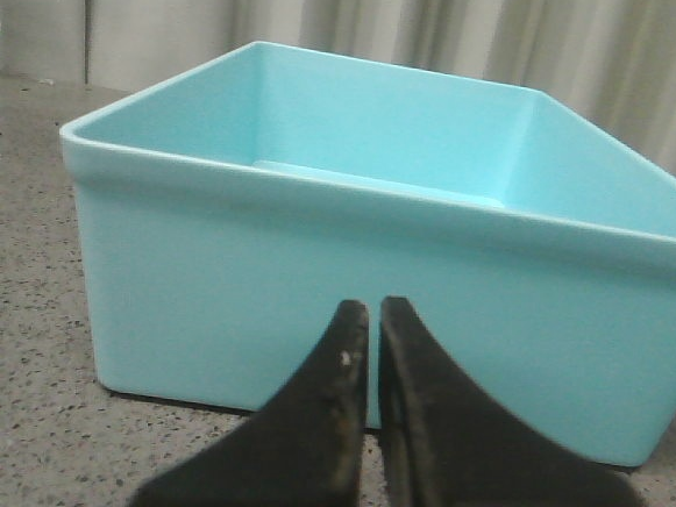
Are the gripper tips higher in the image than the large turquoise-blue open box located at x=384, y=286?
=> no
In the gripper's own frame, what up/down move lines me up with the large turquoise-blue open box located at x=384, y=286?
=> 2.5 centimeters down
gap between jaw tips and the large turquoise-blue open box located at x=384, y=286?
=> roughly 8.3 centimeters
